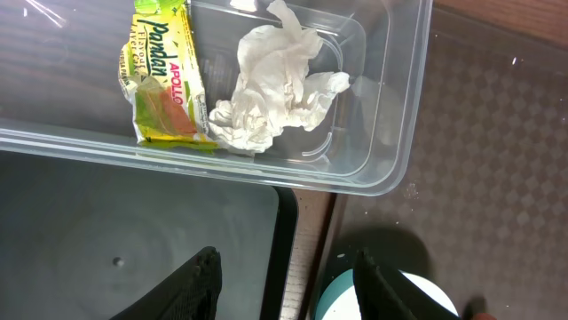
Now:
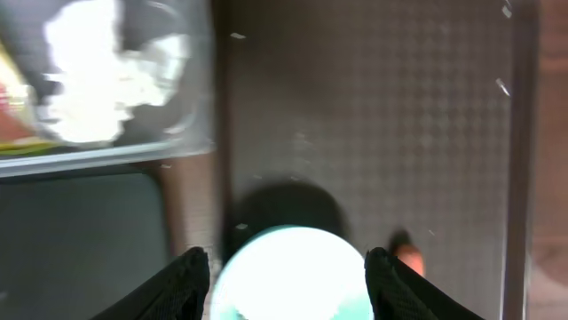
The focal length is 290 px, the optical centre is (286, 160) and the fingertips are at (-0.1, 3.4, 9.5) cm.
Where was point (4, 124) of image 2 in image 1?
[180, 116]
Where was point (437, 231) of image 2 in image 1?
[513, 306]
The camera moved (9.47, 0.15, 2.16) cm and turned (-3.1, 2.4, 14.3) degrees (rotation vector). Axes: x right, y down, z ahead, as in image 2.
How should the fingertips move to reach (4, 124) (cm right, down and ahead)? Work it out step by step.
In image 1: (180, 116)
Lens distortion: small
With the camera's turn undone = (180, 116) rotated by (3.1, -2.4, -14.3) degrees = (155, 129)
Disparity in x = 155 - 4 = 151 px
Pixels from centre = 155 - 286 = -131 px
Depth = (focal length * move right - pixels from centre * move ahead) / disparity = (290 * 9.47 - (-131) * 2.16) / 151 = (2746.3 - (-282.96)) / 151 = 3029.26 / 151 = 20.1 cm
Right of the camera: about -19.8 cm
Down from the camera: about -2.6 cm
From the fingertips = (right, down, depth) - fingertips = (-19.8, -2.6, 20.1) - (-0.1, 3.4, 9.5) = (-19.7, -6.0, 10.6) cm
Is that point where the fingertips would close? no
